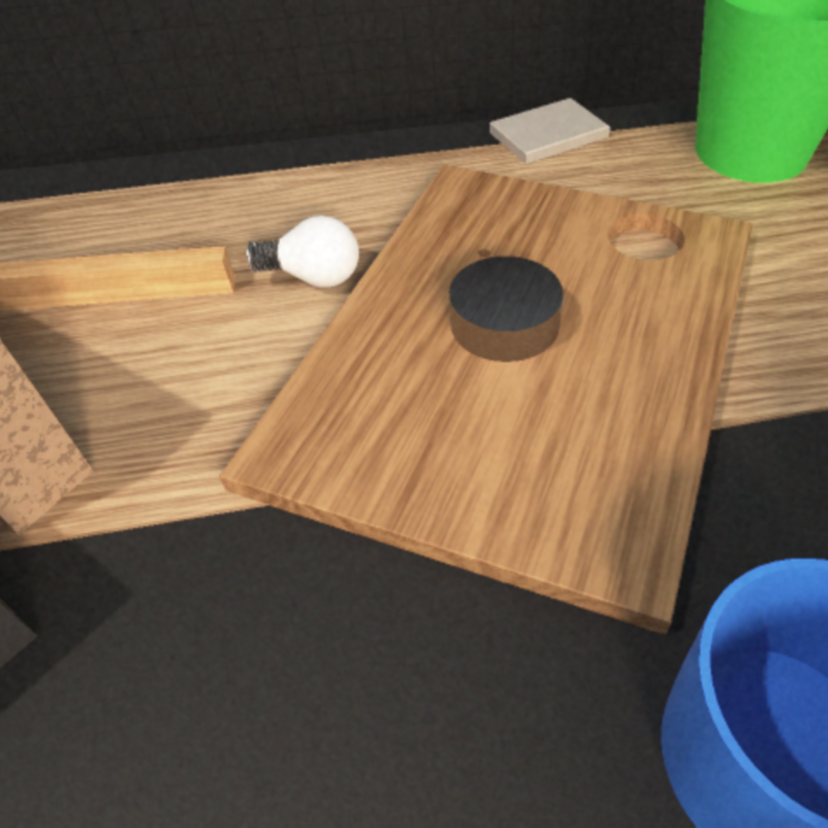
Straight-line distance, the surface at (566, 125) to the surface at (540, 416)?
about 217 millimetres

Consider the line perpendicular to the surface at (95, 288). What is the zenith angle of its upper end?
about 90 degrees

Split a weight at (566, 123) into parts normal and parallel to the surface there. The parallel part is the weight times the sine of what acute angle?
about 0 degrees

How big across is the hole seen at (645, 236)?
about 36 millimetres

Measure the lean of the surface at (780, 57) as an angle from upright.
about 9 degrees

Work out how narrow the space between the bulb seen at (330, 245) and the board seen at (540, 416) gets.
about 5 millimetres

